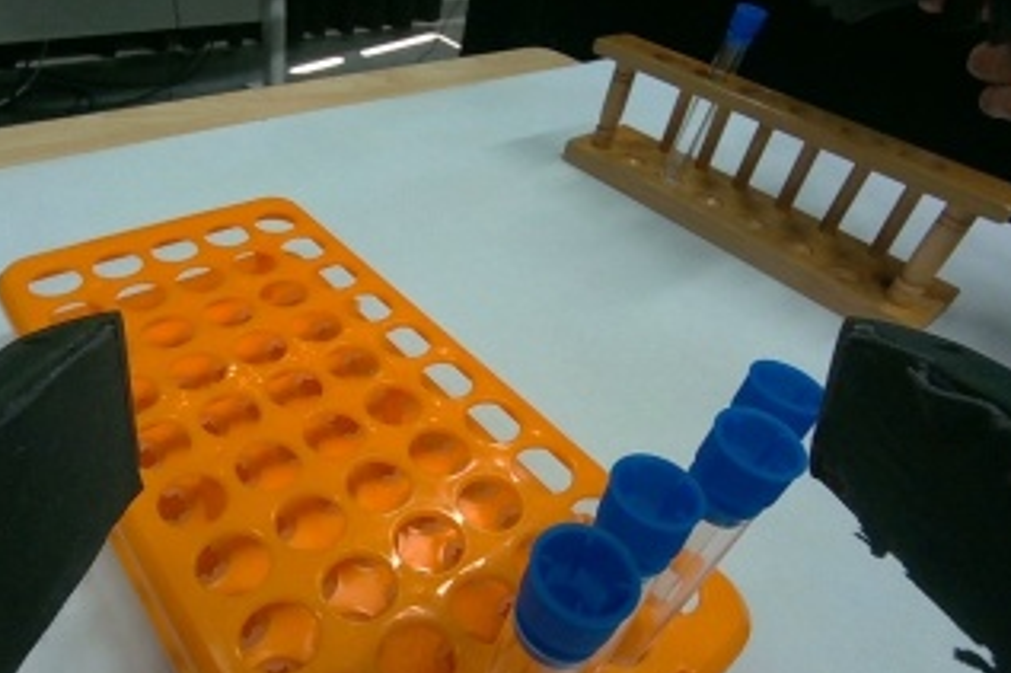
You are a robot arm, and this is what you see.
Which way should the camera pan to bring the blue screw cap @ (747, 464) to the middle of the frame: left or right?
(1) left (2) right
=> (2) right
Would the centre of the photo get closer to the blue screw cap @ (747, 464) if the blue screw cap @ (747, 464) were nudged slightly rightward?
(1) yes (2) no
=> (2) no
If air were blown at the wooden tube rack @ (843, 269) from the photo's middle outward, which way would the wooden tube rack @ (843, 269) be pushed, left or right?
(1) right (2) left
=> (1) right
